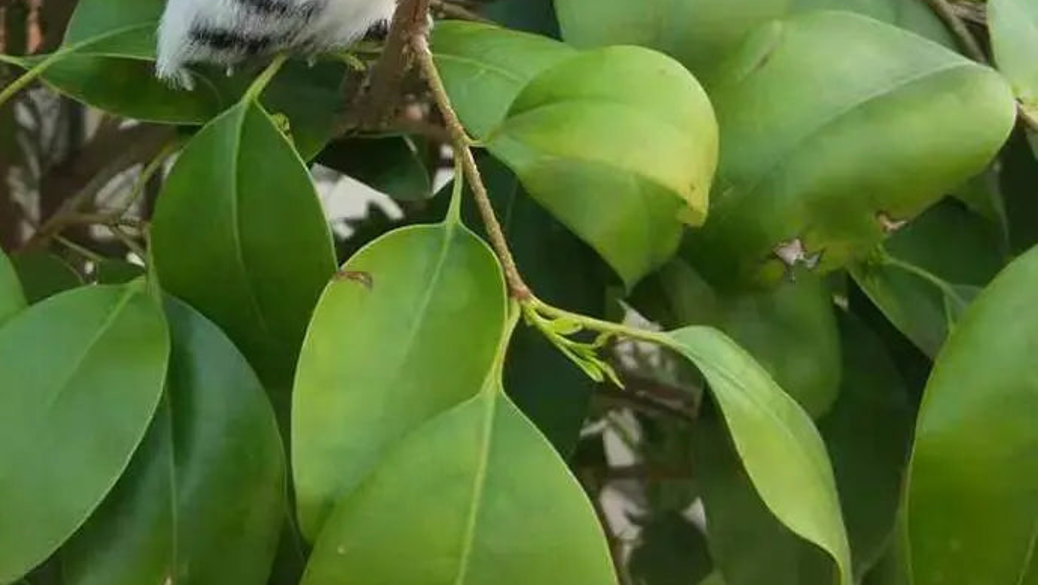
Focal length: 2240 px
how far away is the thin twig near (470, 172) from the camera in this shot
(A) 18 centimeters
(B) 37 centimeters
(B) 37 centimeters
